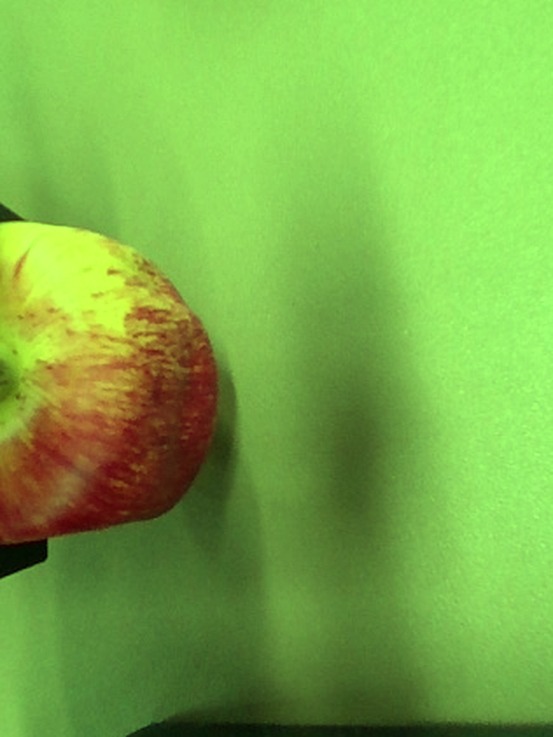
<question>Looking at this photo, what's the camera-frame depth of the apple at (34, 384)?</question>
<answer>0.121 metres</answer>
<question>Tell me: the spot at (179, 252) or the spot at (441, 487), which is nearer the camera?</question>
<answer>the spot at (441, 487)</answer>
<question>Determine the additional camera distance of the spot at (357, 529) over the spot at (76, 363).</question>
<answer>0.050 metres</answer>
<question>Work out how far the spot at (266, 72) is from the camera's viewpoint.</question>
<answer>0.194 metres</answer>
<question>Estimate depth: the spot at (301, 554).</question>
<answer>0.175 metres</answer>
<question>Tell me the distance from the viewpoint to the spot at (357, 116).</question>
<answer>0.184 metres</answer>
